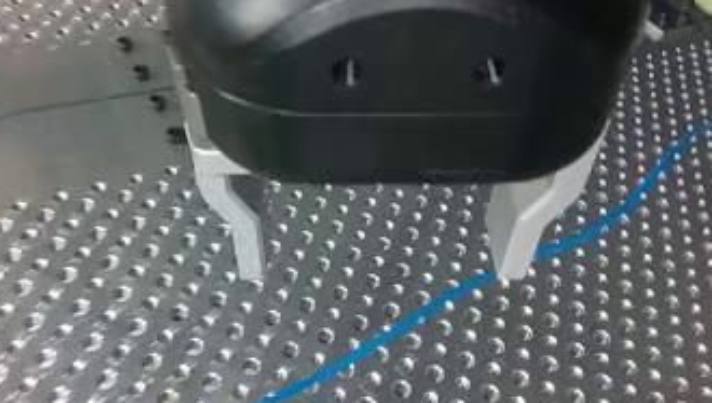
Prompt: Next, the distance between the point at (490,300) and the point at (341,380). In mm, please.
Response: 100 millimeters.

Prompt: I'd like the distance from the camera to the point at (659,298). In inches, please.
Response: 15.2 inches.

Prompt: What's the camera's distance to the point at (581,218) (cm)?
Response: 41.8 centimeters.

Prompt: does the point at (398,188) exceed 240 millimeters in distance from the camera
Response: Yes.

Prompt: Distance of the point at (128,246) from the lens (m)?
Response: 0.328 meters.

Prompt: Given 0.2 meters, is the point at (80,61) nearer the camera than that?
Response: No.

